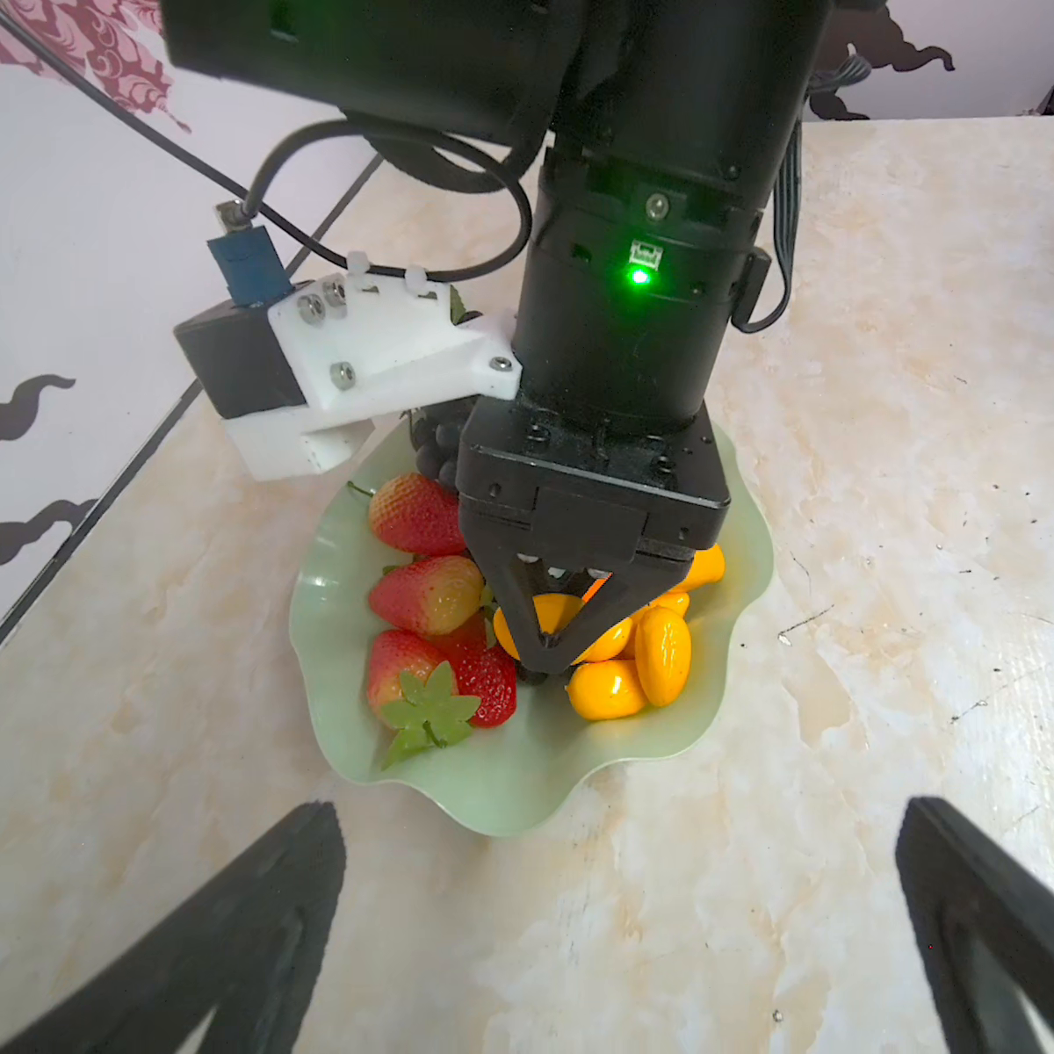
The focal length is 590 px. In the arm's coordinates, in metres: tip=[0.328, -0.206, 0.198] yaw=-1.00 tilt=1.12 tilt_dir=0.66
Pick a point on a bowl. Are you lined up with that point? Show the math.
Bowl: pixel (327, 585)
Spot straight below the gripper: (687, 921)
Offset right in the picture ~ -0.165 m
Offset up in the picture ~ 0.132 m
Picture right, in the arm's axes = (cos(yaw), sin(yaw)) = (cos(-1.00), sin(-1.00)) = (0.540, -0.841)
Picture up, in the arm's axes = (-sin(yaw), cos(yaw)) = (0.841, 0.540)
Move = offset right * picture right + offset up * picture up = -0.165 * (0.540, -0.841) + 0.132 * (0.841, 0.540) = (0.022, 0.210) m
Goal = tip + move = (0.328, -0.206) + (0.022, 0.210) = (0.350, 0.004) m
Distance to move = sqrt(0.022**2 + 0.210**2) = 0.211 m
Lined up (within 0.02 m)? 0.211 >= 0.02, so no
